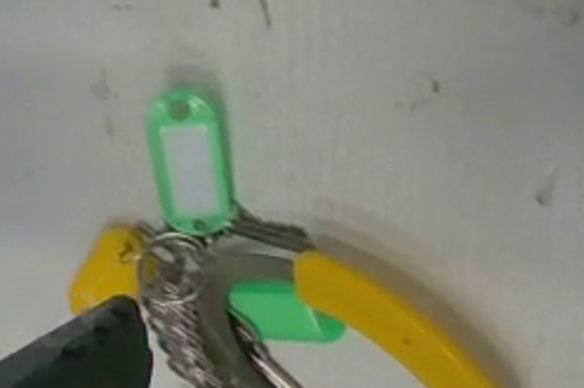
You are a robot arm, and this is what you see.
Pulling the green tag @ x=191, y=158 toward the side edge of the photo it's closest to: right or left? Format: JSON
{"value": "left"}

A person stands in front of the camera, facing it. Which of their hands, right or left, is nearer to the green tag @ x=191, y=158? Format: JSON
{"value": "right"}

